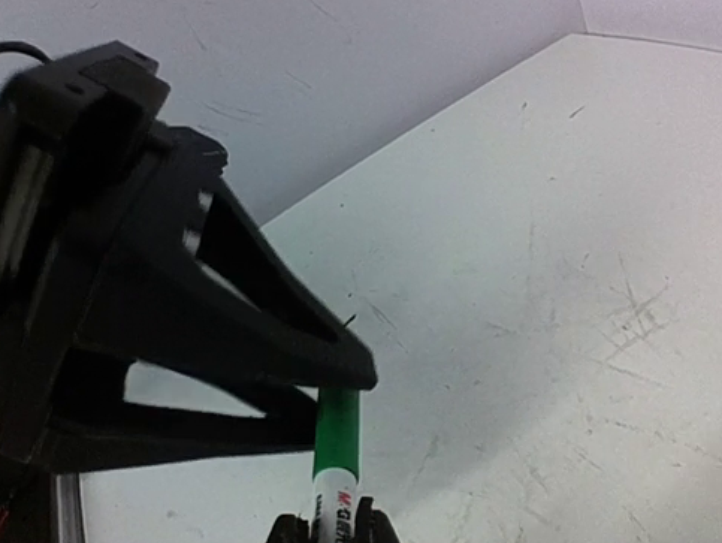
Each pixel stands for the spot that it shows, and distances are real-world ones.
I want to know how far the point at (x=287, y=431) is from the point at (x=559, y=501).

about 13.2 cm

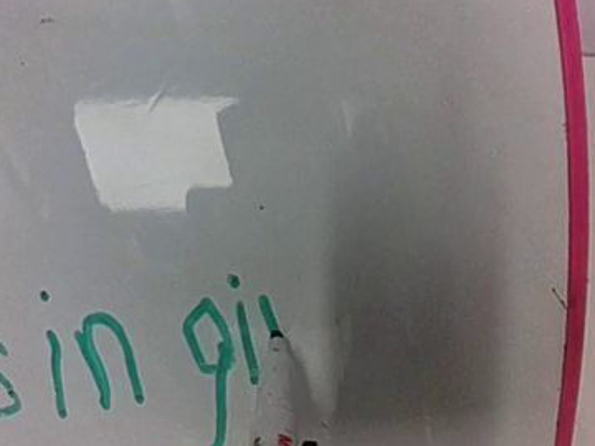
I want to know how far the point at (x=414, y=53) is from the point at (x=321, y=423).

about 10.4 cm

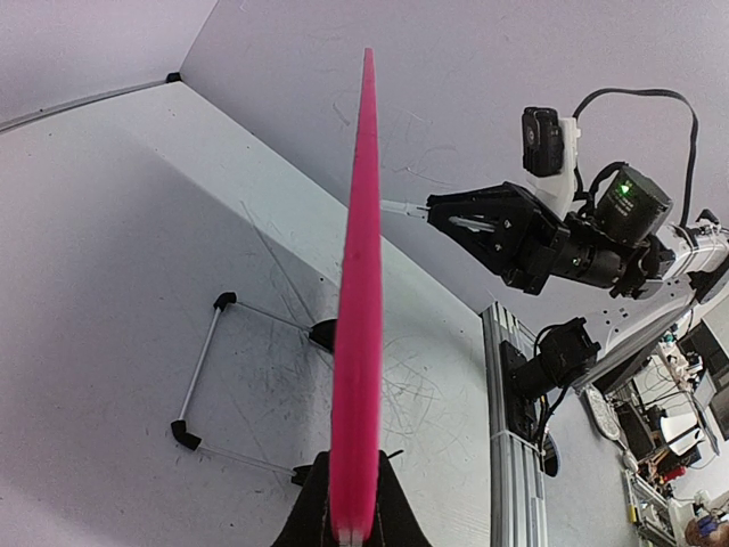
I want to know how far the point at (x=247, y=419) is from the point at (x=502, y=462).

about 35.0 cm

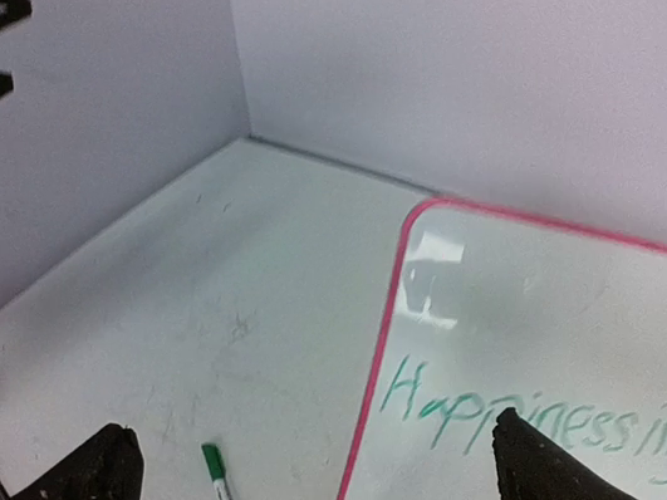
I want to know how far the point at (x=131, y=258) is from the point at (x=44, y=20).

about 38.0 cm

